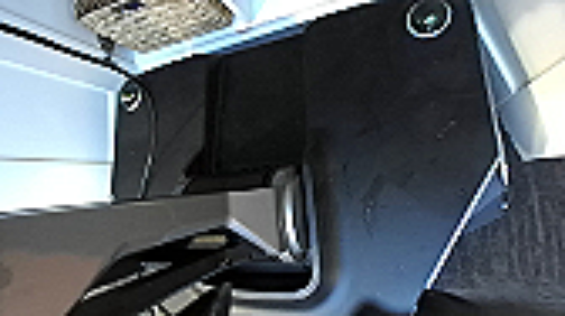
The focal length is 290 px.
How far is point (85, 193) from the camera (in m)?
0.714
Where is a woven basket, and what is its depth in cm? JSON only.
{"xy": [146, 25], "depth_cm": 69.2}
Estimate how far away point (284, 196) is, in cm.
34.7
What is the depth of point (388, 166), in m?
0.383
